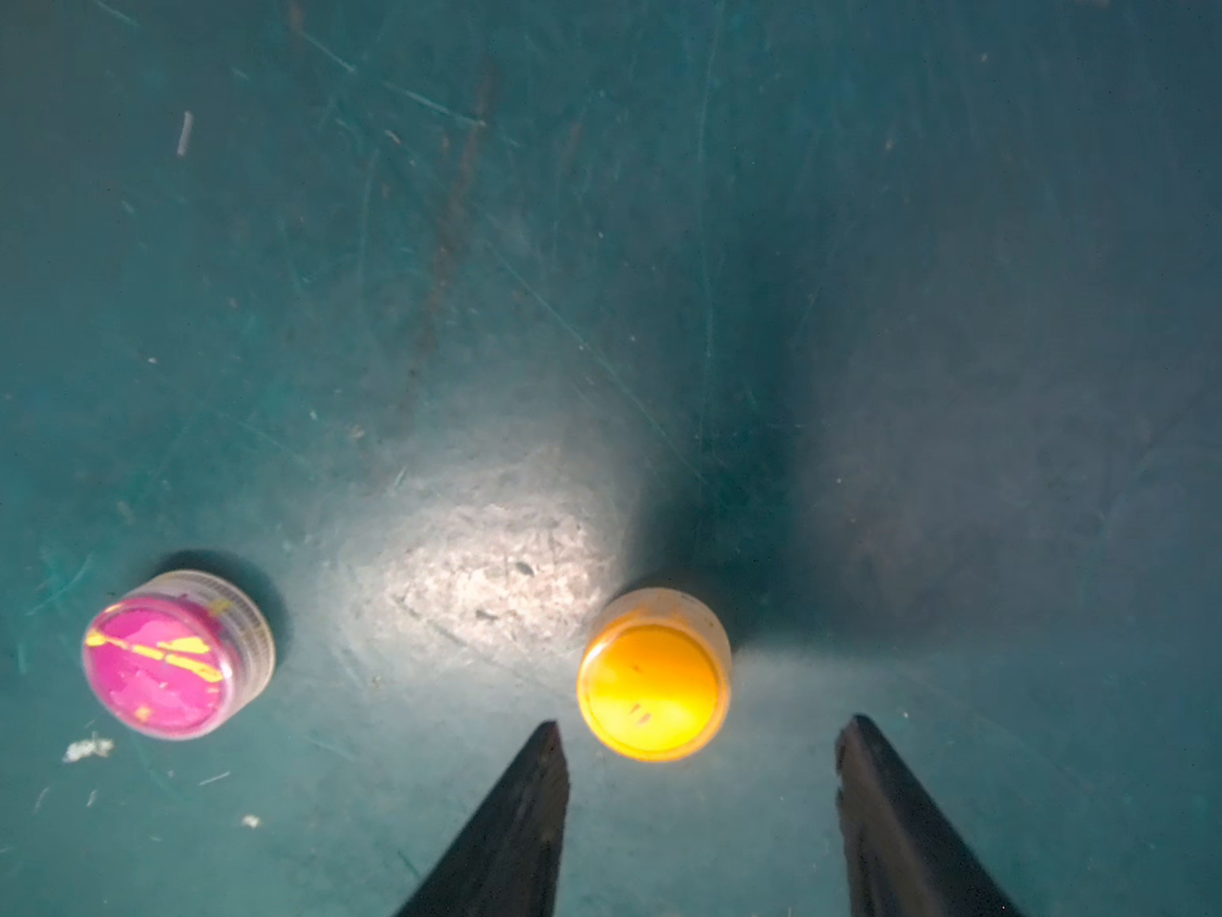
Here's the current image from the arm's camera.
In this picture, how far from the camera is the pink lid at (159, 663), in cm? 11.6 centimeters
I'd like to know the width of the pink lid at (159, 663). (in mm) 32 millimeters
